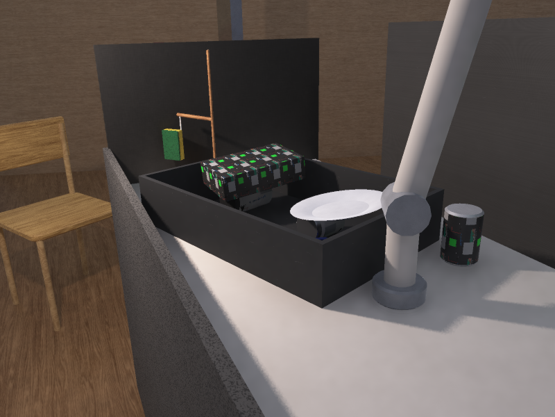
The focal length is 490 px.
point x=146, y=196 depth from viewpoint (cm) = 121
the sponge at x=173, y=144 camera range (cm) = 152
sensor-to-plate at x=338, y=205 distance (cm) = 108
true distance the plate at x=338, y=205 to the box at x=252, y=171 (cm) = 23
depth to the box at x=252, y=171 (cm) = 118
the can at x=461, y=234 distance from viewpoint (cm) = 96
